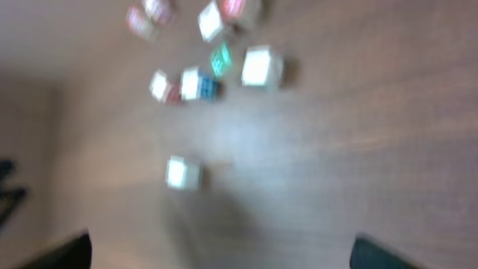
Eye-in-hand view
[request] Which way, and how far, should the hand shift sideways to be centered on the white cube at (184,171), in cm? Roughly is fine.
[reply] Looks like 5 cm left.
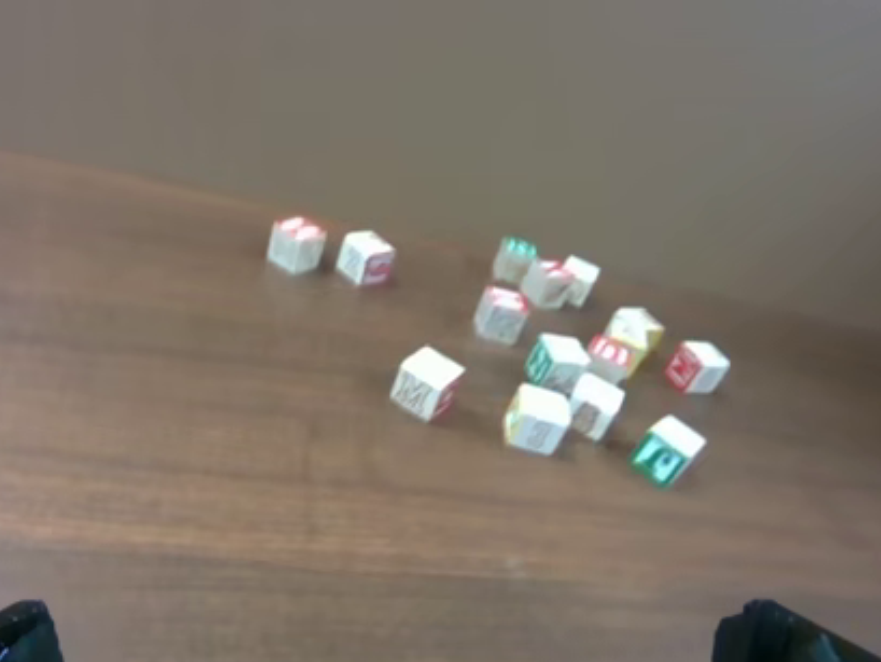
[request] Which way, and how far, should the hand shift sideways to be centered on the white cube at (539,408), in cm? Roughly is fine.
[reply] Looks like 8 cm right.
